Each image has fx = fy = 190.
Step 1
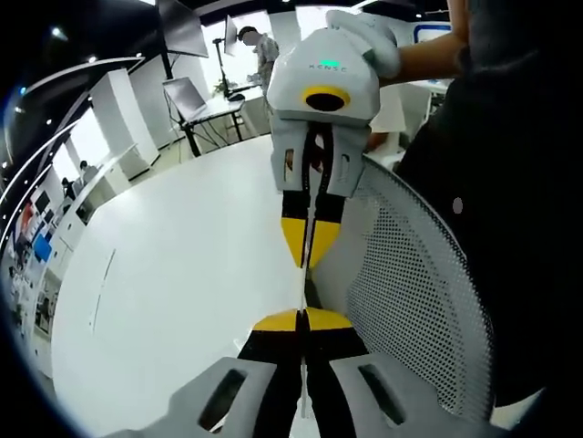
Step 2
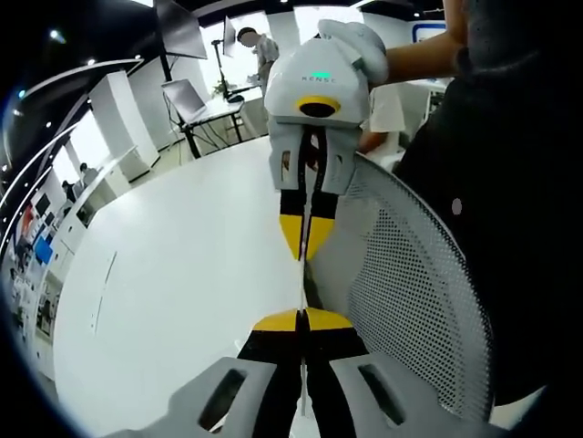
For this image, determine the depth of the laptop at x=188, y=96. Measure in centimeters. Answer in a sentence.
The z-distance from the camera to the laptop at x=188, y=96 is 72.5 cm.

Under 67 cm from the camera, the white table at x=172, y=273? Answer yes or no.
Yes

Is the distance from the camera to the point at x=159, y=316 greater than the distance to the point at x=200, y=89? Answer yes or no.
No

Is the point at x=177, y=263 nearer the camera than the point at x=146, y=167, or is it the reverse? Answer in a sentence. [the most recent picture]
Comparing the point at x=177, y=263 and the point at x=146, y=167, the smaller distance from the camera belongs to the point at x=177, y=263.

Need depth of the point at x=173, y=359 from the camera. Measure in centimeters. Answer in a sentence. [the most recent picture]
The point at x=173, y=359 appears at a camera distance of 20.7 cm.

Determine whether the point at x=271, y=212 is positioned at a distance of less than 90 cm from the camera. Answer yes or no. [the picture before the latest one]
Yes

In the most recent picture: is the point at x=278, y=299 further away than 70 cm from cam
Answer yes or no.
No

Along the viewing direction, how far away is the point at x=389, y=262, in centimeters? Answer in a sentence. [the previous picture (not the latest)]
Looking through the camera, the point at x=389, y=262 is about 19.1 cm away.

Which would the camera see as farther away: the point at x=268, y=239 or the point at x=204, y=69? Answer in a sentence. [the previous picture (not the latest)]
Comparing how far the point at x=268, y=239 and the point at x=204, y=69 are from the camera, the farther is the point at x=204, y=69.

